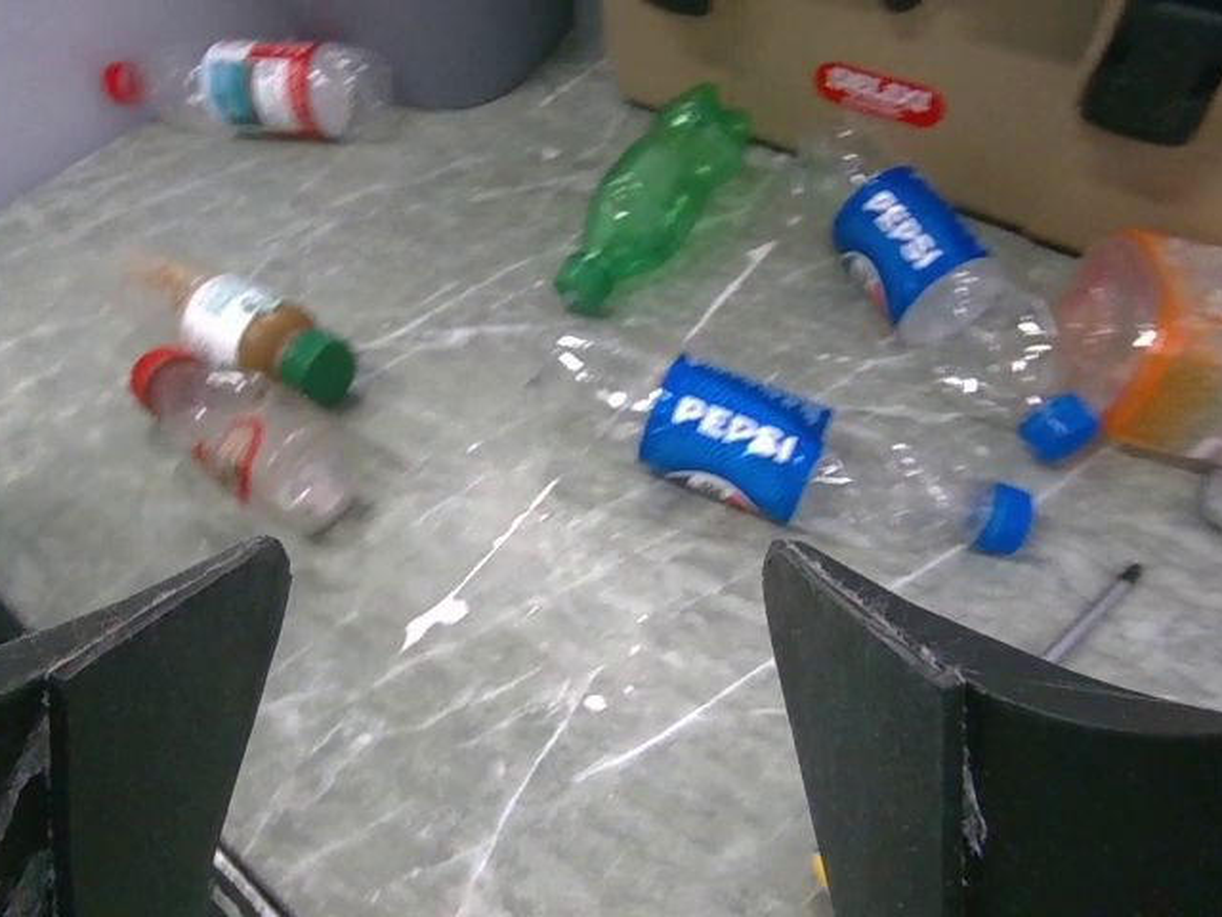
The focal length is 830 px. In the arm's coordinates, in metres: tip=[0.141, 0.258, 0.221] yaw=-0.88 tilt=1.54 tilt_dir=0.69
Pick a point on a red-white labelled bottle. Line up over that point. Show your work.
Red-white labelled bottle: at (258, 438)
Where the gripper would land: (618, 845)
Offset right in the picture ≈ -0.150 m
Offset up in the picture ≈ 0.159 m
Picture right, in the arm's axes = (cos(yaw), sin(yaw)) = (cos(-0.88), sin(-0.88)) = (0.637, -0.771)
Picture up, in the arm's axes = (-sin(yaw), cos(yaw)) = (0.771, 0.637)
Move = offset right * picture right + offset up * picture up = -0.150 * (0.637, -0.771) + 0.159 * (0.771, 0.637) = (0.027, 0.217) m
Target = tip + move = (0.141, 0.258) + (0.027, 0.217) = (0.168, 0.475) m
Distance to move = sqrt(0.027^2 + 0.217^2) = 0.219 m
Lined up to begin with (within 0.02 m)? 0.219 >= 0.02, so no
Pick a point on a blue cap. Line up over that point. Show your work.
Blue cap: at (1062, 421)
Where the gripper would land: (618, 845)
Offset right in the picture ≈ 0.208 m
Offset up in the picture ≈ 0.161 m
Picture right, in the arm's axes = (cos(yaw), sin(yaw)) = (cos(-0.88), sin(-0.88)) = (0.637, -0.771)
Picture up, in the arm's axes = (-sin(yaw), cos(yaw)) = (0.771, 0.637)
Move = offset right * picture right + offset up * picture up = 0.208 * (0.637, -0.771) + 0.161 * (0.771, 0.637) = (0.257, -0.058) m
Target = tip + move = (0.141, 0.258) + (0.257, -0.058) = (0.398, 0.200) m
Distance to move = sqrt(0.257^2 + (-0.058)^2) = 0.263 m
Lined up to begin with (within 0.02 m)? 0.263 >= 0.02, so no
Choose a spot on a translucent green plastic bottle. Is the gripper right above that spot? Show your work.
Translucent green plastic bottle: at (680, 161)
Where the gripper would land: (618, 845)
Offset right in the picture ≈ 0.056 m
Offset up in the picture ≈ 0.348 m
Picture right, in the arm's axes = (cos(yaw), sin(yaw)) = (cos(-0.88), sin(-0.88)) = (0.637, -0.771)
Picture up, in the arm's axes = (-sin(yaw), cos(yaw)) = (0.771, 0.637)
Move = offset right * picture right + offset up * picture up = 0.056 * (0.637, -0.771) + 0.348 * (0.771, 0.637) = (0.304, 0.178) m
Target = tip + move = (0.141, 0.258) + (0.304, 0.178) = (0.445, 0.436) m
Distance to move = sqrt(0.304^2 + 0.178^2) = 0.352 m
Lined up (within 0.02 m)? 0.352 >= 0.02, so no
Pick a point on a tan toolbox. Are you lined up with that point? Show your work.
Tan toolbox: at (1100, 115)
Where the gripper would land: (618, 845)
Offset right in the picture ≈ 0.248 m
Offset up in the picture ≈ 0.286 m
Picture right, in the arm's axes = (cos(yaw), sin(yaw)) = (cos(-0.88), sin(-0.88)) = (0.637, -0.771)
Picture up, in the arm's axes = (-sin(yaw), cos(yaw)) = (0.771, 0.637)
Move = offset right * picture right + offset up * picture up = 0.248 * (0.637, -0.771) + 0.286 * (0.771, 0.637) = (0.378, -0.009) m
Target = tip + move = (0.141, 0.258) + (0.378, -0.009) = (0.519, 0.249) m
Distance to move = sqrt(0.378^2 + (-0.009)^2) = 0.378 m
Lined up (within 0.02 m)? 0.378 >= 0.02, so no
